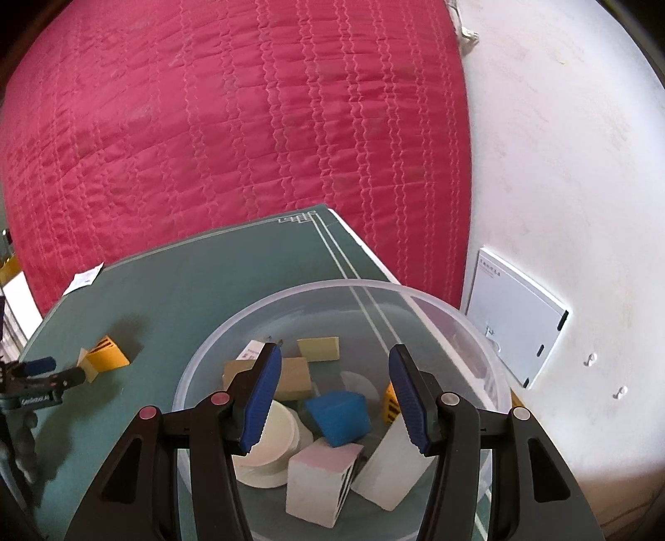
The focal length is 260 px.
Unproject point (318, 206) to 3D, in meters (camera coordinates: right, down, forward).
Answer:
(-0.033, -0.176, 0.581)

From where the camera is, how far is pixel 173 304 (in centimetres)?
29.9

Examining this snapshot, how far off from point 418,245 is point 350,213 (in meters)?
0.244

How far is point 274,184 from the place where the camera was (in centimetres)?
56.3

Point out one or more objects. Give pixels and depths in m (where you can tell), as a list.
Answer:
- white-pink cube (320, 485): 0.096 m
- white box (515, 328): 0.640 m
- blue block (339, 414): 0.136 m
- white wall (560, 166)
- clear plastic bowl (457, 316)

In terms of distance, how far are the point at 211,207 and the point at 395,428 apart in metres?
0.585

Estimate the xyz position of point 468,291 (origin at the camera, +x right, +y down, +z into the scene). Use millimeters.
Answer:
(510, 38, 876)

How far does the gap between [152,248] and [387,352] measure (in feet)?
2.003

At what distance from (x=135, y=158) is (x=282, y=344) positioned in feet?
1.944

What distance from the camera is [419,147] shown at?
599mm

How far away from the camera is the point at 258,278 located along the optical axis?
32.9cm

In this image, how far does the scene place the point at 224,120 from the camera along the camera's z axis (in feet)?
1.506

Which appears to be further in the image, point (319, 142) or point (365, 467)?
point (319, 142)

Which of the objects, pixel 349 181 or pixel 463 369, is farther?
pixel 349 181

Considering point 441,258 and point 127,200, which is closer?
point 127,200

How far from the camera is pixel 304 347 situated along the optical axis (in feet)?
0.647

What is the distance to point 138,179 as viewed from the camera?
1.477 feet

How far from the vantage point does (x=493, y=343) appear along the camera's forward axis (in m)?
0.757
